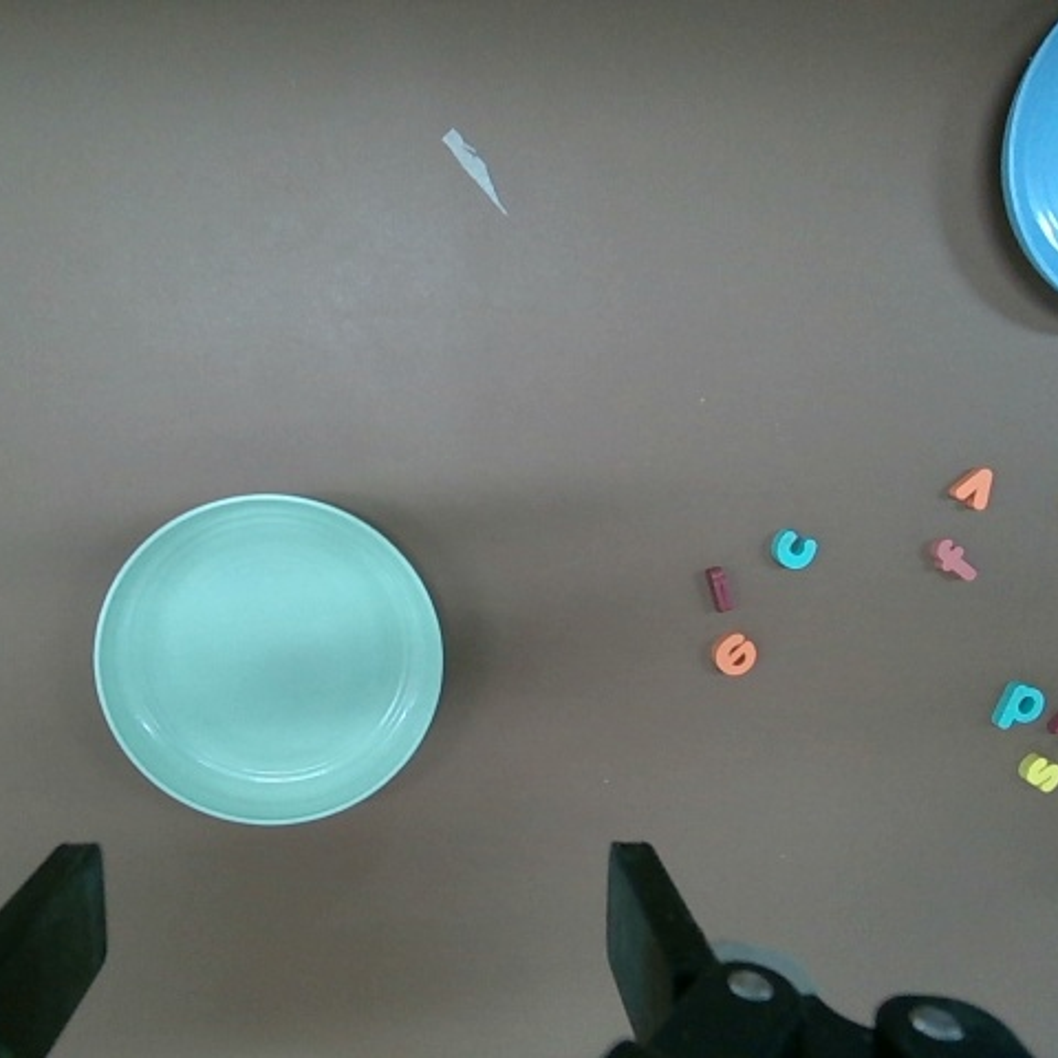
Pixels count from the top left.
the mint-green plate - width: 196 millimeters
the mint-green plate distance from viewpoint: 507 millimeters
